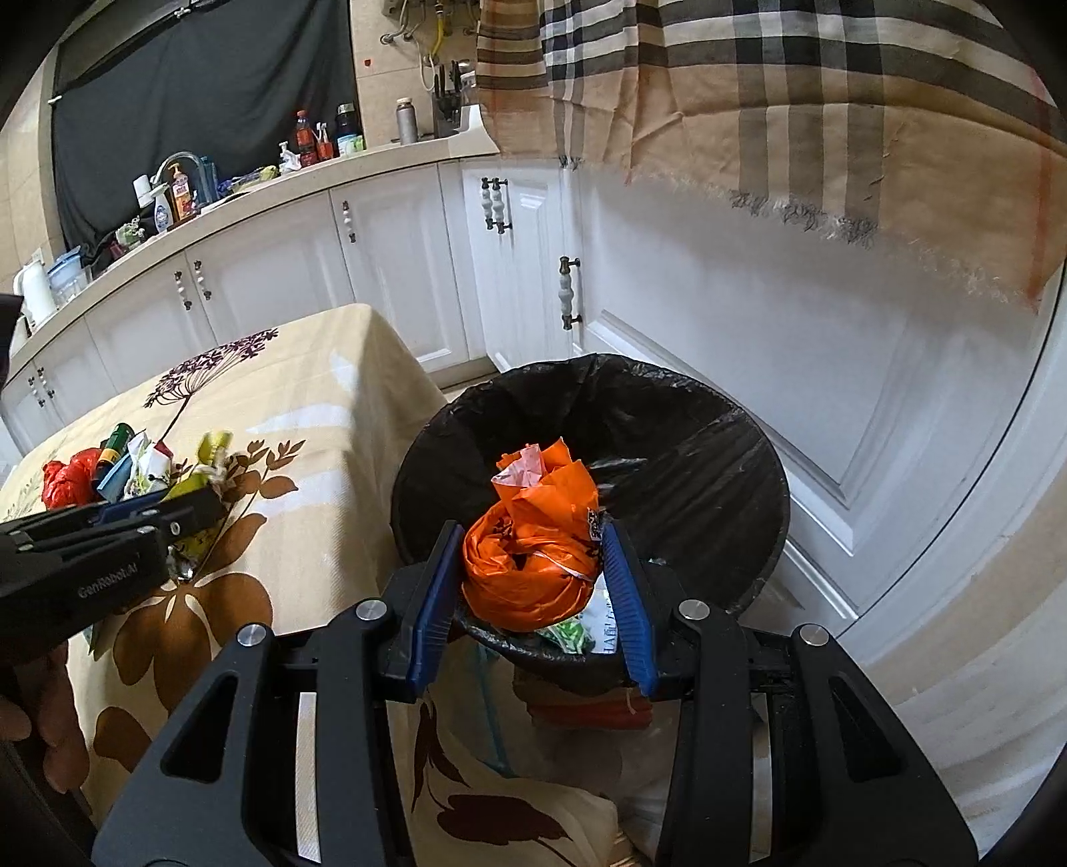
1. width of the crumpled orange plastic bag?
3.6 cm
2. Tell me the distance between the camera and the black-lined trash bin.
32.7 cm
3. For the log: distance between the crumpled orange plastic bag @ (x=534, y=534) and the black-lined trash bin @ (x=701, y=427)?
25.5 cm
